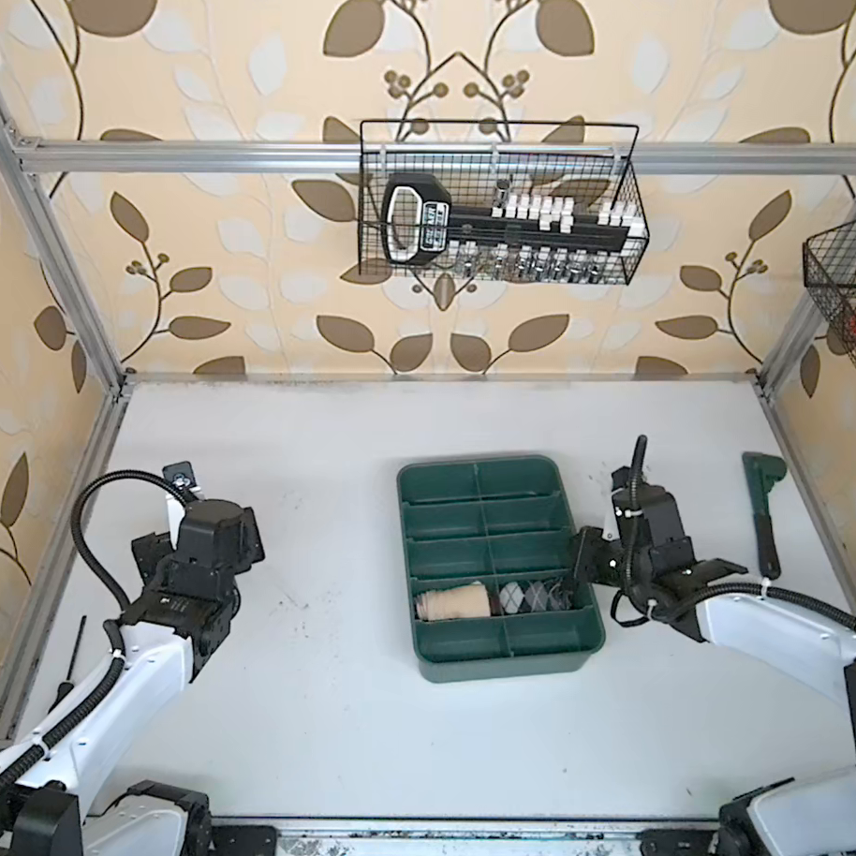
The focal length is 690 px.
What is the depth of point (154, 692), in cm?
55.1
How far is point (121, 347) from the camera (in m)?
1.225
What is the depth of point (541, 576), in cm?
90.7
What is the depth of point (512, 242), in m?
0.867
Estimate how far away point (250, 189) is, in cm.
98.9
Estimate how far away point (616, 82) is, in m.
0.879
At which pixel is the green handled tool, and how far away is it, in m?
(760, 471), 1.081 m
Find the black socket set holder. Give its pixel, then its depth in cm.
(420, 220), 84.9 cm
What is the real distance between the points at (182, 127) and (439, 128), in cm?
34.4
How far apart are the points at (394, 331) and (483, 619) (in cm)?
53.5
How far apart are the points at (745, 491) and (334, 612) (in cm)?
65.8
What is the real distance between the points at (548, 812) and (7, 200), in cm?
105.8
